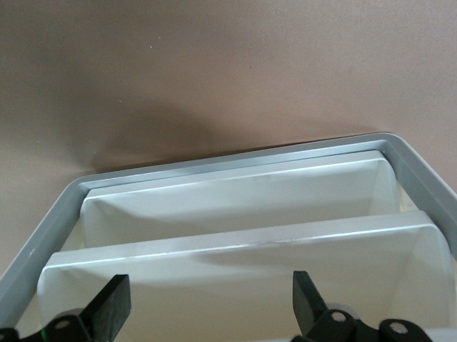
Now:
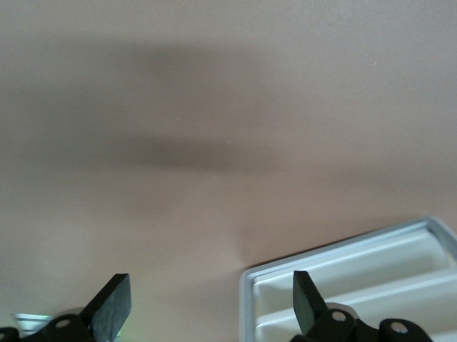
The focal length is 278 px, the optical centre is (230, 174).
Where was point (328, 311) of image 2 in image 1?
on the gripper
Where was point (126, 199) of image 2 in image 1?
out of view
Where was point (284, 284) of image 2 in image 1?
[136, 207]
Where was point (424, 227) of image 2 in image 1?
[377, 149]
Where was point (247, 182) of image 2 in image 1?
out of view
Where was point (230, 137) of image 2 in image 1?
out of view
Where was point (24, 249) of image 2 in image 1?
out of view
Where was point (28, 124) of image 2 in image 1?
out of view
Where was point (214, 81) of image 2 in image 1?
out of view
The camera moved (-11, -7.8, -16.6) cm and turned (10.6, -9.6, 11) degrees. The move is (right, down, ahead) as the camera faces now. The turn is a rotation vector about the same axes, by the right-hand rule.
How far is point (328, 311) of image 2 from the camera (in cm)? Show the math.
Match in image 1: it moves with the camera, so can't triangulate
Depth ~ 10.9 cm
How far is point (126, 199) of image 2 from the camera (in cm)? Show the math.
Match in image 1: out of view, so can't triangulate
Depth ~ 38.2 cm
